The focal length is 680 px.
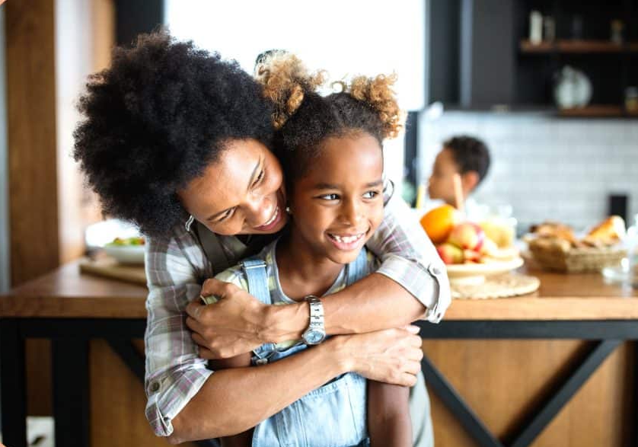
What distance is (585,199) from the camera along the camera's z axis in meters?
3.45

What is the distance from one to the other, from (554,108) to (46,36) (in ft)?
7.31

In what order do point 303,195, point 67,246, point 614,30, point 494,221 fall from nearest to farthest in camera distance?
point 303,195 → point 494,221 → point 67,246 → point 614,30

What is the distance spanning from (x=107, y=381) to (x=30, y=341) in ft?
4.26

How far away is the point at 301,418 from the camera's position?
0.89m

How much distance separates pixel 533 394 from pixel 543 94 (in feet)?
7.88

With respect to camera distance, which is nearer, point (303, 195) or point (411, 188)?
point (303, 195)

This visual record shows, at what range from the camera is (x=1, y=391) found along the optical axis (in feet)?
4.15

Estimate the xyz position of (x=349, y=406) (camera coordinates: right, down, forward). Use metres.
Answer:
(0.04, 0.24, 0.89)

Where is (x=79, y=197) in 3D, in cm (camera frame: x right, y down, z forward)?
(-96, -10, 274)

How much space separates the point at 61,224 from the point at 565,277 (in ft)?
6.03

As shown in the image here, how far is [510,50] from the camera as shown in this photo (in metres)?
3.23

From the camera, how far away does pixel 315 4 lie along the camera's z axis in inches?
88.6

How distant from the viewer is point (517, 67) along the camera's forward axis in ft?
11.3

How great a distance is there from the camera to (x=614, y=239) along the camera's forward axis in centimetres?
152

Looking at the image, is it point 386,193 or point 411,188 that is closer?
point 386,193

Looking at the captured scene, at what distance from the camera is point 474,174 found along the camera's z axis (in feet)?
8.82

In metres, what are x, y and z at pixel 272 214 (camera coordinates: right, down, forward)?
(-0.05, -0.01, 0.80)

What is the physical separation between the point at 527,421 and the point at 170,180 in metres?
1.00

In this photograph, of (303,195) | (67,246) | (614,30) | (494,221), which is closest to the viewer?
(303,195)

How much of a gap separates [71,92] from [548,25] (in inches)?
87.8

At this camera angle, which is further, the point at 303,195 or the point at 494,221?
the point at 494,221

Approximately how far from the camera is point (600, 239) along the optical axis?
1.50m
